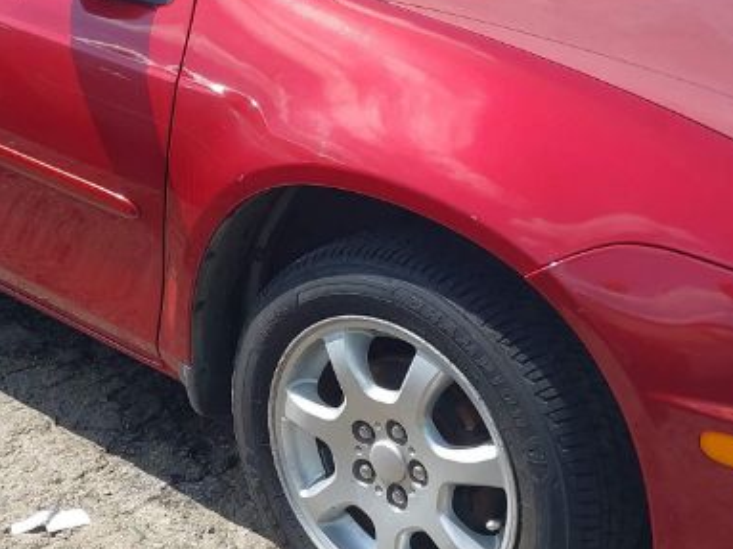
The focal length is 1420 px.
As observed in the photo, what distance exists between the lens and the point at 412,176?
2211 millimetres

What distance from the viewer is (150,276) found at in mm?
2675

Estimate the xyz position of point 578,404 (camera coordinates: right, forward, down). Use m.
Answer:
(0.31, 2.18, 0.19)

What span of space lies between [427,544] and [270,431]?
334 mm

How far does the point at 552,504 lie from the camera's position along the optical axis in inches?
87.0

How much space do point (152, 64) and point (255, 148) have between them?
11.5 inches

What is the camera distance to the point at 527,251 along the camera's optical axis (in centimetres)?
212

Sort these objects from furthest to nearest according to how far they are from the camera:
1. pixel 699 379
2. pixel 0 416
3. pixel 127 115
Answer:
pixel 0 416 > pixel 127 115 > pixel 699 379

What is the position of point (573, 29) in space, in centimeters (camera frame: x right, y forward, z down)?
(34, 239, -41)

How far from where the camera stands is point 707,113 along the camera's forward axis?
2164mm

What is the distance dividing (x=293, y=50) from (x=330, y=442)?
0.68m

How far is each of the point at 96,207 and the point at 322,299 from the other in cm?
57

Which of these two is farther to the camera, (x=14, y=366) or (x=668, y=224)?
(x=14, y=366)

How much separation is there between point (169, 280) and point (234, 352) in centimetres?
20

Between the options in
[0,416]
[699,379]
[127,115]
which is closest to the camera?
[699,379]

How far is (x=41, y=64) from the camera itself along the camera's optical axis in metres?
2.66

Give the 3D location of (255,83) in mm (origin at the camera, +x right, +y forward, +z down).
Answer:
(-188, 2406, -326)

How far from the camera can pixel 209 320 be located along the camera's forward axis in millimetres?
2638

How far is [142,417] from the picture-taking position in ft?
10.6

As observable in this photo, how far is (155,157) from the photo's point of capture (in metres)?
2.54

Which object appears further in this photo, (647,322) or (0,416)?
(0,416)

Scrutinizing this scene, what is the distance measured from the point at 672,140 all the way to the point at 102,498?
1.44m

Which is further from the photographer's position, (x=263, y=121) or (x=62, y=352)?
(x=62, y=352)
